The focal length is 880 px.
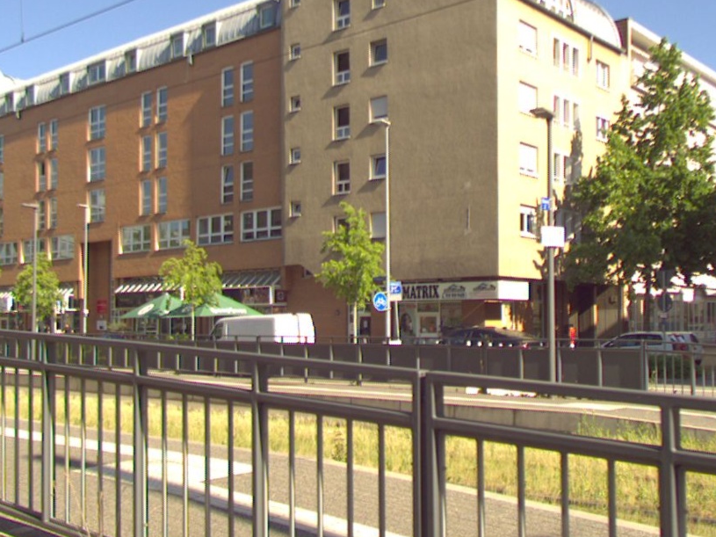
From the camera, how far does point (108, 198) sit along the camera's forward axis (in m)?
57.7

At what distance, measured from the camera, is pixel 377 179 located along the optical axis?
42.5 metres

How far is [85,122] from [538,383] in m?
51.5

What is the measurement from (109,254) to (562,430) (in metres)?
52.2

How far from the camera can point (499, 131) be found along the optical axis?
126 ft

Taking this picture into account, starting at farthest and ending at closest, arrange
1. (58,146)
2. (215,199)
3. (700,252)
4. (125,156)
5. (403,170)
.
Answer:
1. (58,146)
2. (125,156)
3. (215,199)
4. (403,170)
5. (700,252)

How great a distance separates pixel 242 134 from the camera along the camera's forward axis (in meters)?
50.0

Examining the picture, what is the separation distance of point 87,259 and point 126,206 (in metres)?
6.26

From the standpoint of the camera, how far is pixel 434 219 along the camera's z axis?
1576 inches

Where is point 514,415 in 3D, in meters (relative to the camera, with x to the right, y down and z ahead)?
(2.18, 2.00, 12.31)

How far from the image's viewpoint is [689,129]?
4094 centimetres

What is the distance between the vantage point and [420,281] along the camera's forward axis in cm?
4038

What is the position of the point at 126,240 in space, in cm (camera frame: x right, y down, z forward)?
(-1535, -180, 5755)

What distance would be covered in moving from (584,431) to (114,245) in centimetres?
4952

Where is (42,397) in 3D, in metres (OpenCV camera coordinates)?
(-6.79, 2.70, 18.57)

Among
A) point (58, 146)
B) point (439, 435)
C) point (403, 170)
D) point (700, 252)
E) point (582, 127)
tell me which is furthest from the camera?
point (58, 146)

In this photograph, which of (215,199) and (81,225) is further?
(81,225)

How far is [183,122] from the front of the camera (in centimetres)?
5300

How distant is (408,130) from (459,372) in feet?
88.2

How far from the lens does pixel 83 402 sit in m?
17.1

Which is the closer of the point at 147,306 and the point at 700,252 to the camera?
the point at 700,252

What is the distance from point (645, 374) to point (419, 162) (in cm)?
2804

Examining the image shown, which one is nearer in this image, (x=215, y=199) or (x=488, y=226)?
(x=488, y=226)
